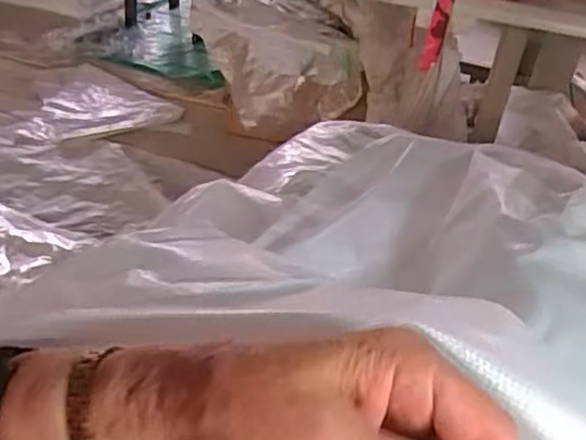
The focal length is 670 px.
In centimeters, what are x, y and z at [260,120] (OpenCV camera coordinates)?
(-9.7, -30.2, 204.6)

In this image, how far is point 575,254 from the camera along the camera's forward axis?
447mm

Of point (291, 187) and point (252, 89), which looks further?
point (252, 89)

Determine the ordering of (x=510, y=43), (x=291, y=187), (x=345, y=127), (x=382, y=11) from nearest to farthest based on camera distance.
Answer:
(x=291, y=187) < (x=345, y=127) < (x=510, y=43) < (x=382, y=11)

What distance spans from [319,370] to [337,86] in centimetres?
178.2

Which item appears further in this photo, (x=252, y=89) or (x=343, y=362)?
(x=252, y=89)

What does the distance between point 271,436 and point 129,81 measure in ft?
7.771

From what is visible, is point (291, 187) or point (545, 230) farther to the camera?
point (291, 187)

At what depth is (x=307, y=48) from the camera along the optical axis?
195.9 centimetres

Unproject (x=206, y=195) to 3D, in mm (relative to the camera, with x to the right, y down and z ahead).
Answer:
(-109, -31, 851)

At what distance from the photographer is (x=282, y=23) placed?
2.007 m

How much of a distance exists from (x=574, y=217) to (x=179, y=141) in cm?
183.7

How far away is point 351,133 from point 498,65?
18.18 inches

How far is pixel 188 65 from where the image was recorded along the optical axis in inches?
107.89

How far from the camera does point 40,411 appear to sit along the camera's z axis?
0.254 m

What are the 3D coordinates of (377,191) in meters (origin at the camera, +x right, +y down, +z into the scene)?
(0.084, -0.029, 0.668)

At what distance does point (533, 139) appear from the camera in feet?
7.096

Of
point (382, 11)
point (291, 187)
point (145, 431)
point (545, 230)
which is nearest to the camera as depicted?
point (145, 431)

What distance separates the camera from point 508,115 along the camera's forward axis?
6.896 feet

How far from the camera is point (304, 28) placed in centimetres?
196.4

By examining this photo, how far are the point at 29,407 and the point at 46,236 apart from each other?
138.6 centimetres

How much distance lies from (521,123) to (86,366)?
204.7cm

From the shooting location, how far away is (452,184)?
67.2cm
